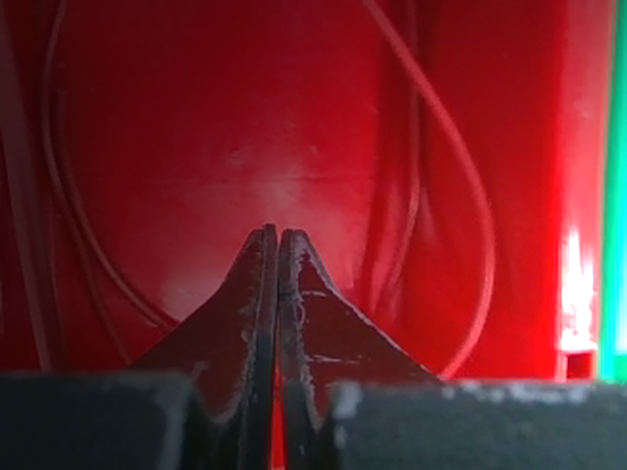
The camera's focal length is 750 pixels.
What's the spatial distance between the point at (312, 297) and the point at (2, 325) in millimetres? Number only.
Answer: 59
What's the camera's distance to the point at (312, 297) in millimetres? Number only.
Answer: 107
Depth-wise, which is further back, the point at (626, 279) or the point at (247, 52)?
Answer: point at (247, 52)
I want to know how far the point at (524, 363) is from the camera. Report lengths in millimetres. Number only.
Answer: 158
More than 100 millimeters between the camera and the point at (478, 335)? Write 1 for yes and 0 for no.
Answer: 1
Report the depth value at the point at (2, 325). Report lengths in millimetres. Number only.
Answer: 129
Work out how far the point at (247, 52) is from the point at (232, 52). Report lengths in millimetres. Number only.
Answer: 4
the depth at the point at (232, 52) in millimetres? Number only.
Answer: 190
